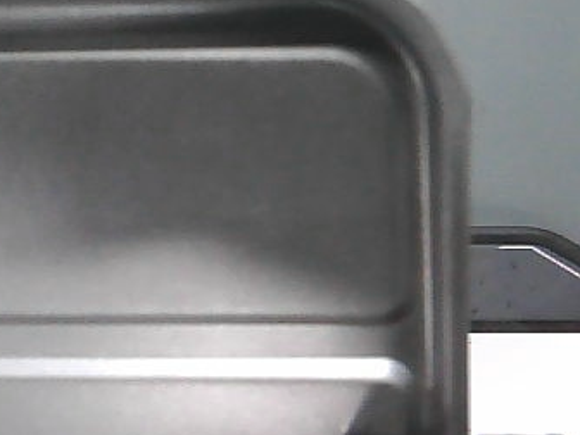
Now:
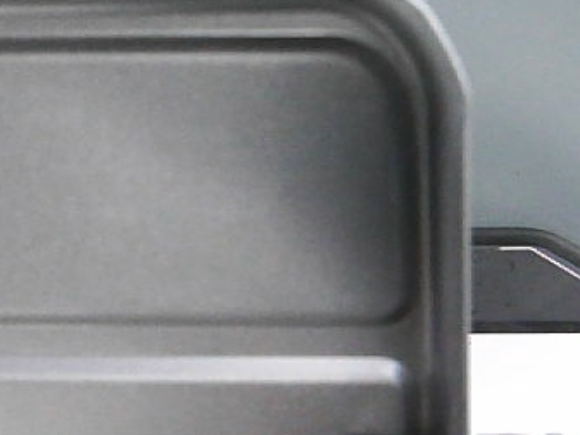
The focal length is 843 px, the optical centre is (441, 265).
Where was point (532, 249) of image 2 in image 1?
[533, 248]
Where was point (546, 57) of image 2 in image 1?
[545, 57]
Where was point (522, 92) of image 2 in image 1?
[520, 91]
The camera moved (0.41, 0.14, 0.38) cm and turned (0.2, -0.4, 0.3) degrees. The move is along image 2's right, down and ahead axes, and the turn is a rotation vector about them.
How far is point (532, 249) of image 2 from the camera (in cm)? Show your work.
Same point in image 1: (533, 248)
Lens distortion: small
With the camera's turn undone = (533, 248) rotated by (-0.2, 0.4, -0.3) degrees = (539, 250)
Parallax in x = 539 - 532 = 7 px, too small to triangulate
Estimated depth ≈ 99.7 cm
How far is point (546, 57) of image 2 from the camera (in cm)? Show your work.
Same point in image 1: (545, 57)
Lens distortion: small
With the camera's turn undone = (545, 57) rotated by (-0.2, 0.4, -0.3) degrees = (550, 59)
Parallax in x = 550 - 546 = 4 px, too small to triangulate
Estimated depth ≈ 93.4 cm
